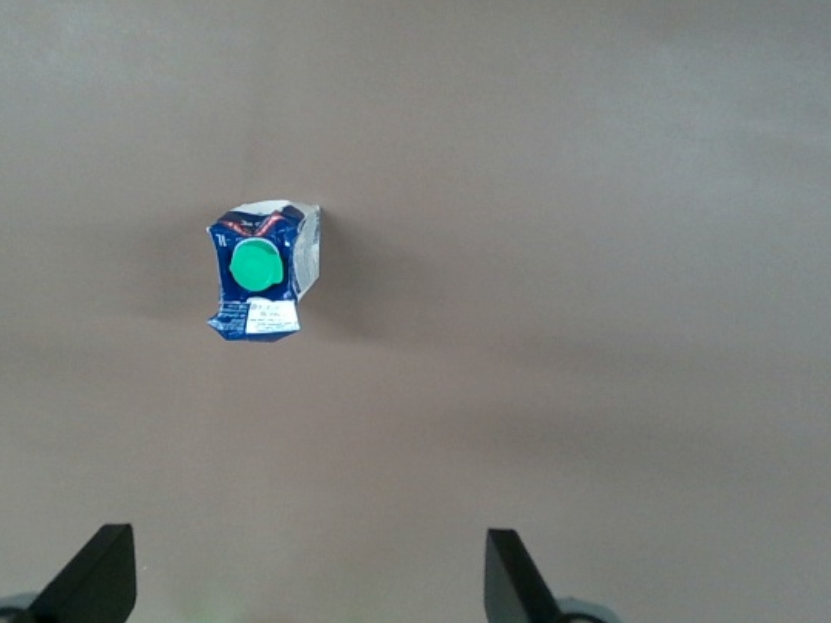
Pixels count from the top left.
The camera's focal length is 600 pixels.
**Forward gap along the gripper's axis between gripper tips and the green cap?**
23.1 cm

**Looking down from my wrist, is the green cap off to my left?**
yes

**On the wrist camera, does the arm need to shift up or down to be pointed dead at the green cap?**
up

